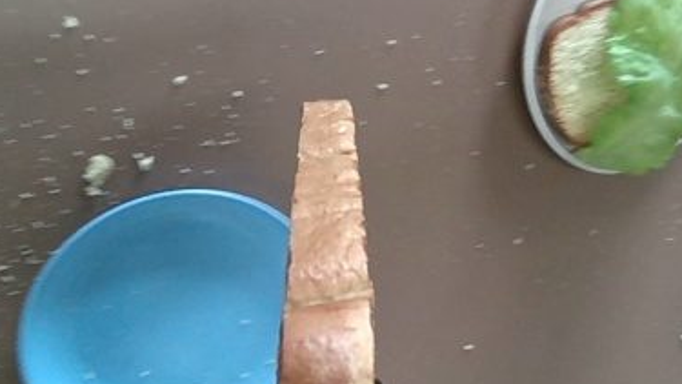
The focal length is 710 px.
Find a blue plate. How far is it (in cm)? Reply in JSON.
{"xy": [151, 319], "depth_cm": 47.0}
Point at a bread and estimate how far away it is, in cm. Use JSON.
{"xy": [328, 335], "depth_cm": 12.6}
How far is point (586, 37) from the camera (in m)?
0.516
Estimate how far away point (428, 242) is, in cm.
54.4
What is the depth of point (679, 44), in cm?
52.1
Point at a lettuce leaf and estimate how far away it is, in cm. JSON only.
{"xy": [668, 22], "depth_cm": 51.7}
